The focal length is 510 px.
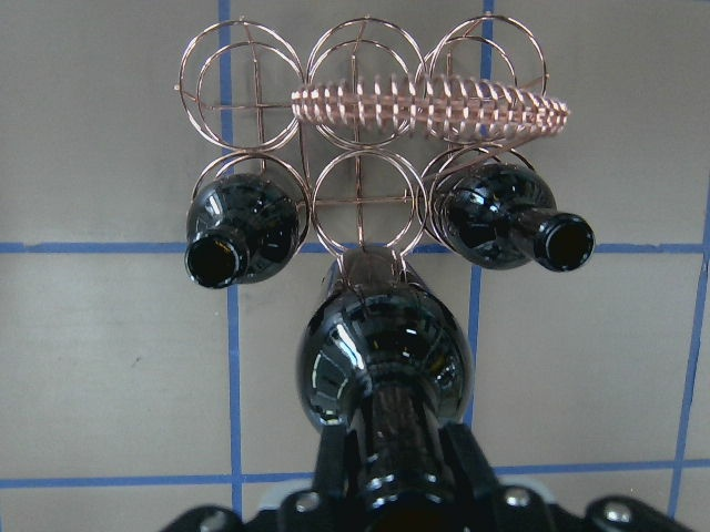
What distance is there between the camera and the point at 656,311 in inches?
20.86

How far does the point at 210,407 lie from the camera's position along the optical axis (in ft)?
1.684

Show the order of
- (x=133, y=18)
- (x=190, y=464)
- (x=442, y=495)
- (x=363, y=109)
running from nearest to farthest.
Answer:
(x=442, y=495), (x=363, y=109), (x=133, y=18), (x=190, y=464)

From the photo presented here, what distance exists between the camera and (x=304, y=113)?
0.168 m

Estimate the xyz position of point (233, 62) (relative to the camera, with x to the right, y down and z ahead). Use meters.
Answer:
(-0.115, -0.179, 0.458)

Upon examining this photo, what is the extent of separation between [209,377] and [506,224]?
33.8 cm

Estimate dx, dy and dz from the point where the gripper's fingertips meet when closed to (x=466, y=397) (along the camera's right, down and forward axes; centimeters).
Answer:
(3.2, -0.5, 5.1)

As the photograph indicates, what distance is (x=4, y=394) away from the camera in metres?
0.497

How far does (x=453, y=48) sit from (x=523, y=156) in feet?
0.395

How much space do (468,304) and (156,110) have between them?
0.346 meters

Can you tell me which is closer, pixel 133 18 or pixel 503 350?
pixel 133 18

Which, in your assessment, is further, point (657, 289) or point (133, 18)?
point (657, 289)

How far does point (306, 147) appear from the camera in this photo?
474 mm

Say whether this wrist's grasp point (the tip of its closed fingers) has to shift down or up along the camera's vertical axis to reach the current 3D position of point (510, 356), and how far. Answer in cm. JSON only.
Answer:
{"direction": "down", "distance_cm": 3.6}

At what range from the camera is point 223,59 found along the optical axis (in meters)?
0.457

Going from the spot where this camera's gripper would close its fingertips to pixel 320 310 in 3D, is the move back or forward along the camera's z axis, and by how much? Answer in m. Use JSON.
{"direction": "forward", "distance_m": 0.061}

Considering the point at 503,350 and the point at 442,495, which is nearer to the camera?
the point at 442,495

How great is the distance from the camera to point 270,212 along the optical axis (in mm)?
306

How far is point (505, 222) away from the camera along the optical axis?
12.36 inches

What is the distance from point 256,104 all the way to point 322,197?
10.2 cm

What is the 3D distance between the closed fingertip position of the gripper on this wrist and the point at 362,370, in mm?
35

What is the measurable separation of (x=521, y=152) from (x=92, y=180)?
40.1 centimetres

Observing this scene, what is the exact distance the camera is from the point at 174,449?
519 millimetres

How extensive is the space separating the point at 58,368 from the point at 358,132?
1.207 feet

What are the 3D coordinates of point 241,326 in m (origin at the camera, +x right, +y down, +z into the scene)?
(-0.118, 0.062, 0.501)

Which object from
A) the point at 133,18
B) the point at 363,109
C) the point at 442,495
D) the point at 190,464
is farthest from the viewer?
the point at 190,464

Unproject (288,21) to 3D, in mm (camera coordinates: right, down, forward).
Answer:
(-65, -215, 455)
